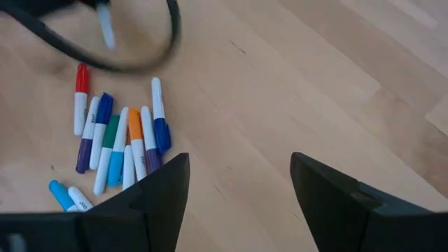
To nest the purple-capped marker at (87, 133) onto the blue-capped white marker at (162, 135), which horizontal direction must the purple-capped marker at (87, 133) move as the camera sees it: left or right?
Right.
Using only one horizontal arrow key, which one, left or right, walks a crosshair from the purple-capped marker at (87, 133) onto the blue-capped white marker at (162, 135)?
Right.
